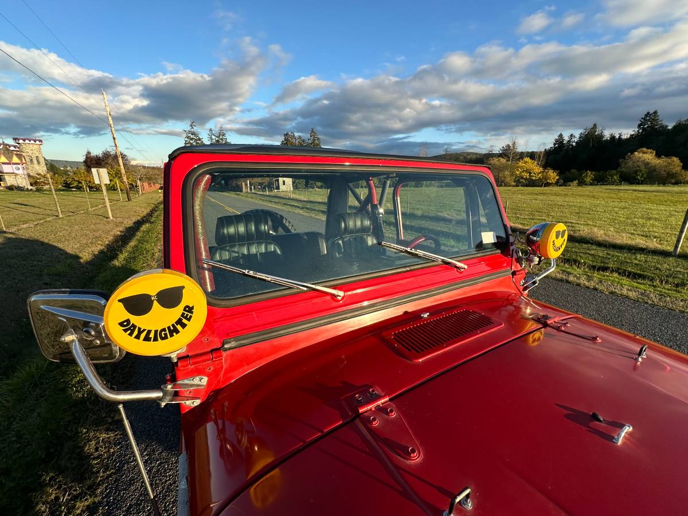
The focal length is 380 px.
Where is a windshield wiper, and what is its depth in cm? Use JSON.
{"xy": [276, 280], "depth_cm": 90.0}
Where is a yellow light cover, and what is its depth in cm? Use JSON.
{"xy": [155, 313], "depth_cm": 69.5}
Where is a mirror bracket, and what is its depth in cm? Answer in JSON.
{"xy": [130, 395], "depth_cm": 67.8}
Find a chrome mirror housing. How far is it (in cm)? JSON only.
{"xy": [74, 320], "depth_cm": 70.0}
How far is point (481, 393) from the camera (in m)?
0.759
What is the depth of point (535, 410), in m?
0.723
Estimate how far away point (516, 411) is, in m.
0.717
